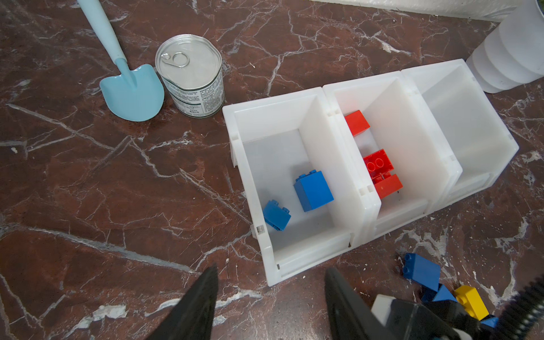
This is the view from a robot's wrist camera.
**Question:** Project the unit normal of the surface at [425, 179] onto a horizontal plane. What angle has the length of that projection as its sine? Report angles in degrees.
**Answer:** 87 degrees

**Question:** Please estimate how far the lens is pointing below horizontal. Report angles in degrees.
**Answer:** 71 degrees

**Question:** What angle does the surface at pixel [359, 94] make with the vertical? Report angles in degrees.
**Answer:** 0 degrees

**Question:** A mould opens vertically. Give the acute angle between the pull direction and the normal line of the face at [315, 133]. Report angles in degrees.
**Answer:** 90 degrees

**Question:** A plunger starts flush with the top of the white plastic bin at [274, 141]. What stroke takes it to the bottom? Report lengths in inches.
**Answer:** 3.0 inches

